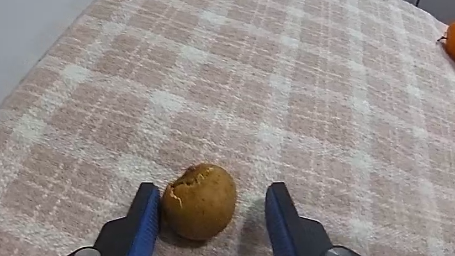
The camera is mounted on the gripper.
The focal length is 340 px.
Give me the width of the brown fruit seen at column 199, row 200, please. 3 cm
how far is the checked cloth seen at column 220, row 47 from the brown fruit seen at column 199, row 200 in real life 11 cm
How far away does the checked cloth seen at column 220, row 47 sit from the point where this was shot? 19 cm
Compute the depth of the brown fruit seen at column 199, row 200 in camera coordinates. 10 cm
